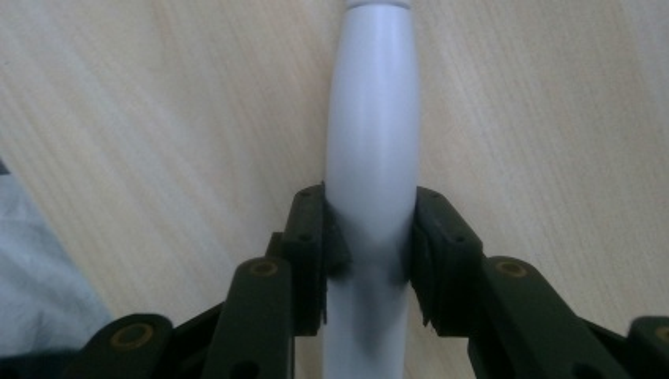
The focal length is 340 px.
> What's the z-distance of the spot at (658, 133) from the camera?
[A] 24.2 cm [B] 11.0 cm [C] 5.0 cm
B
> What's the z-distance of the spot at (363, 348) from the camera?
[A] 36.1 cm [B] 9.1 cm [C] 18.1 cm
B
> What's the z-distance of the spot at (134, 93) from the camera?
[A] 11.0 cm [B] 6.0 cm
A
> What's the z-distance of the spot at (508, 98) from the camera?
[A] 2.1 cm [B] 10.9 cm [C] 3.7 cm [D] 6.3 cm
B
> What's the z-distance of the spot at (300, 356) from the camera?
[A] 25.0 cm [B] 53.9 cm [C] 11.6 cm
C
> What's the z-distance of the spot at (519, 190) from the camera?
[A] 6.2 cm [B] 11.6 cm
B
